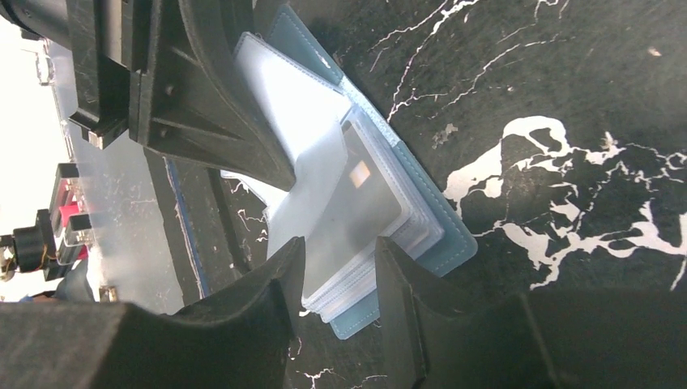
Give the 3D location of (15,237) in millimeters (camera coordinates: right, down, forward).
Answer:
(-774, 94, 819)

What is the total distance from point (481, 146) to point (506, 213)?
2.7 cm

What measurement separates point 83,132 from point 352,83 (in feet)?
0.42

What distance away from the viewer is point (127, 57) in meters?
0.13

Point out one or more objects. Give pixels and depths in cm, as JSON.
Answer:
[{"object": "grey credit card", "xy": [356, 203], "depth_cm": 16.6}]

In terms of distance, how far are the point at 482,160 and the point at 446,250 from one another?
0.132ft

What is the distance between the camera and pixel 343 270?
17.3 cm

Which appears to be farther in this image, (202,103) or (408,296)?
(202,103)

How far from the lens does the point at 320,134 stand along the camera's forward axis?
18.0 cm

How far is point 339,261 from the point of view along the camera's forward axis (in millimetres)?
175

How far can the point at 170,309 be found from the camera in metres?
0.40

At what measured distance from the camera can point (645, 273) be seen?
10.5cm

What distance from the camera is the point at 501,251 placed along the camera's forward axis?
0.13 meters

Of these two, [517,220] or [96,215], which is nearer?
[517,220]

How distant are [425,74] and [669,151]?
0.09m

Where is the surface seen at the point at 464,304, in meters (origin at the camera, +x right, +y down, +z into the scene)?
(0.026, 0.023, 0.075)

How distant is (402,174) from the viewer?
153 mm
